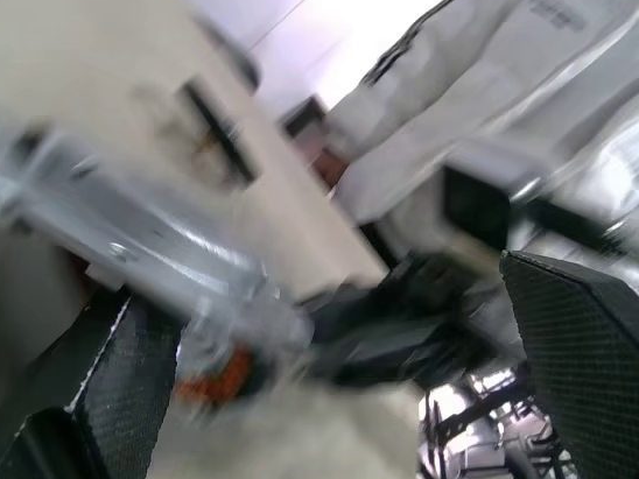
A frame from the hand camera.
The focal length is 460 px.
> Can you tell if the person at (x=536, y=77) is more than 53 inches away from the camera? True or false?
false
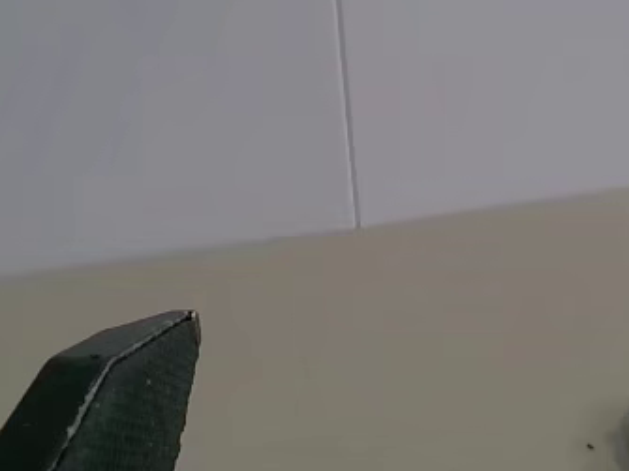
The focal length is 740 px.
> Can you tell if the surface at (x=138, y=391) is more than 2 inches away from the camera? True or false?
true
